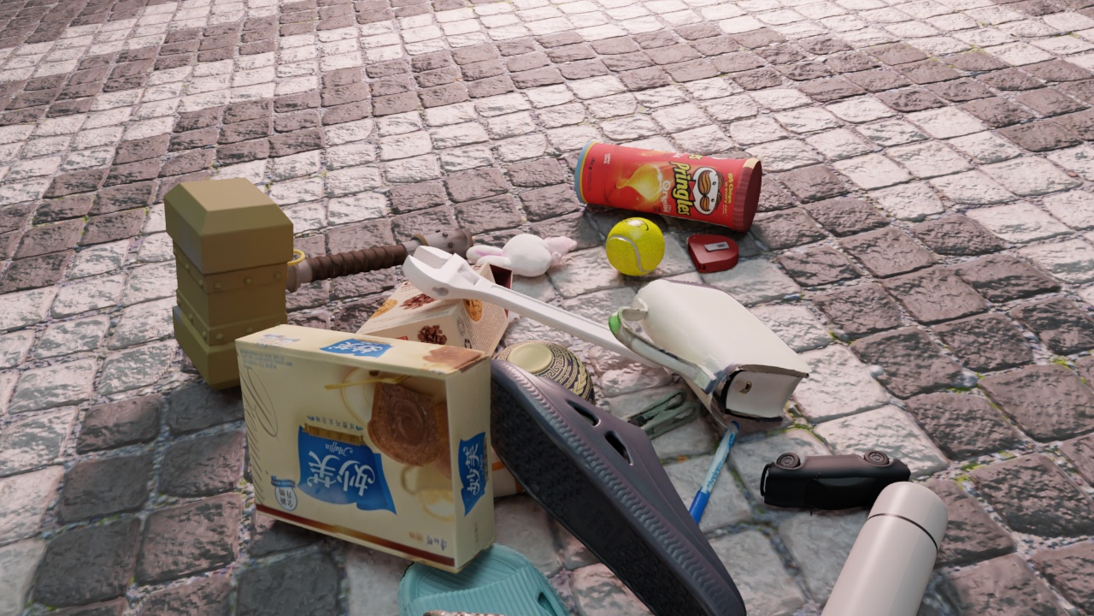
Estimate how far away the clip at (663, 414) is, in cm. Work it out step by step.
Edges: (637, 426), (694, 396)
Actual span ≈ 5.8 cm
Span in the image = sqrt((694 - 637)^2 + (426 - 396)^2) = 64 px
Focal length ≈ 780 px
Distance from the camera = focal length * actual span / span in the image = 780 * 5.8 / 64 = 70.7 cm
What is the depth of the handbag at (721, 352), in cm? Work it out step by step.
Edges: (636, 292), (784, 412)
Actual span ≈ 17.0 cm
Span in the image = sqrt((784 - 636)^2 + (412 - 292)^2) = 191 px
Distance from the camera = focal length * actual span / span in the image = 780 * 17.0 / 191 = 69.4 cm
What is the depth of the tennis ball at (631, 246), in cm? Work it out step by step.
Edges: (605, 246), (664, 246)
Actual span ≈ 6.7 cm
Span in the image = 664 - 605 = 59 px
Distance from the camera = focal length * actual span / span in the image = 780 * 6.7 / 59 = 88.6 cm
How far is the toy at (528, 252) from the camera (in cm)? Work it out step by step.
Edges: (467, 250), (562, 258)
Actual span ≈ 11.1 cm
Span in the image = sqrt((562 - 467)^2 + (258 - 250)^2) = 95 px
Distance from the camera = focal length * actual span / span in the image = 780 * 11.1 / 95 = 91.1 cm
